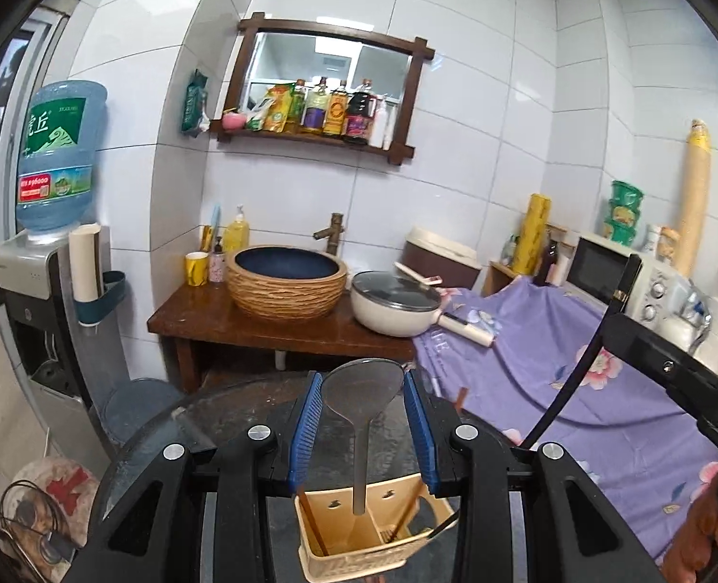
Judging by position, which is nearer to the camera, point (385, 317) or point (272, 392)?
point (272, 392)

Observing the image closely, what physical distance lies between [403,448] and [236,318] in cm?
57.4

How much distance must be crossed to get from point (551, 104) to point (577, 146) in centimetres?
30.9

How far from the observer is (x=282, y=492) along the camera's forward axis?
0.063 m

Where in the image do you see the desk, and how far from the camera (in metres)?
(141,454), 0.318 metres

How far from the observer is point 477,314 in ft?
2.739

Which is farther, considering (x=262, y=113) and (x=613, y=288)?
(x=262, y=113)

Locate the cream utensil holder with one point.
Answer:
[360,561]

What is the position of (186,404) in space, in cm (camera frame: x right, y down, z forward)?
(-32.8, 21.0, 45.4)

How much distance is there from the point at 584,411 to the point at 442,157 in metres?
1.039

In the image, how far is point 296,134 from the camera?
2.911ft

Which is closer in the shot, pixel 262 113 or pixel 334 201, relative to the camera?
pixel 262 113

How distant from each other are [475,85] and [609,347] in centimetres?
131.1

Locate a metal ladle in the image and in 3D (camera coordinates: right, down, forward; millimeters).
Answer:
(363, 392), at (2, 49, 137)

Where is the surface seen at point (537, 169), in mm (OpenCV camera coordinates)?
(852, -595, 1132)

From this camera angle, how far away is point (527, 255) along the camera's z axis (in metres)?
1.082

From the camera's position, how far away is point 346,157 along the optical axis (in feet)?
3.373

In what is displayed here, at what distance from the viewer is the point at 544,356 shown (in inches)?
30.93

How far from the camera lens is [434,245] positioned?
3.223 feet

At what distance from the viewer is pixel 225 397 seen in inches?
19.82
